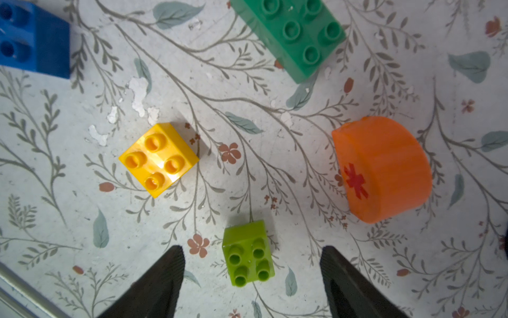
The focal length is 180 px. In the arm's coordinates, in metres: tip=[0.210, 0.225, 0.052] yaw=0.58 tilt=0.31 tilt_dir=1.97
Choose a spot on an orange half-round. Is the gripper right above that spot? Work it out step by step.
Orange half-round: pixel (384, 168)
Spot straight below the gripper: (249, 215)
Offset right in the image ≈ 0.074 m
Offset up in the image ≈ 0.044 m
Image right, in the arm's axes = (cos(yaw), sin(yaw)) = (cos(0.58), sin(0.58)) = (0.836, 0.548)
Image up, in the arm's axes = (-sin(yaw), cos(yaw)) = (-0.548, 0.836)
Move = offset right × image right + offset up × image up = 0.074 × (0.836, 0.548) + 0.044 × (-0.548, 0.836) = (0.038, 0.077) m
Goal = tip + move = (0.210, 0.225) + (0.038, 0.077) = (0.248, 0.302) m
Length of the move = √(0.038² + 0.077²) = 0.086 m
Lined up (within 0.02 m)? 0.086 ≥ 0.02, so no
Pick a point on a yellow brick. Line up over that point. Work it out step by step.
Yellow brick: pixel (158, 159)
Spot straight below the gripper: (249, 215)
Offset right in the image ≈ -0.056 m
Offset up in the image ≈ 0.045 m
Image right, in the arm's axes = (cos(yaw), sin(yaw)) = (cos(0.58), sin(0.58)) = (0.836, 0.548)
Image up, in the arm's axes = (-sin(yaw), cos(yaw)) = (-0.548, 0.836)
Move = offset right × image right + offset up × image up = -0.056 × (0.836, 0.548) + 0.045 × (-0.548, 0.836) = (-0.071, 0.007) m
Goal = tip + move = (0.210, 0.225) + (-0.071, 0.007) = (0.139, 0.232) m
Length of the move = √((-0.071)² + 0.007²) = 0.071 m
Already lined up (within 0.02 m)? 0.071 ≥ 0.02, so no
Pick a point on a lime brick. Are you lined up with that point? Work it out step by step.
Lime brick: pixel (247, 253)
Spot straight below the gripper: (249, 215)
Offset right in the image ≈ -0.002 m
Offset up in the image ≈ -0.016 m
Image right, in the arm's axes = (cos(yaw), sin(yaw)) = (cos(0.58), sin(0.58)) = (0.836, 0.548)
Image up, in the arm's axes = (-sin(yaw), cos(yaw)) = (-0.548, 0.836)
Move = offset right × image right + offset up × image up = -0.002 × (0.836, 0.548) + (-0.016) × (-0.548, 0.836) = (0.007, -0.014) m
Goal = tip + move = (0.210, 0.225) + (0.007, -0.014) = (0.217, 0.211) m
Length of the move = √(0.007² + (-0.014)²) = 0.016 m
Lined up (within 0.02 m)? 0.016 < 0.02, so yes
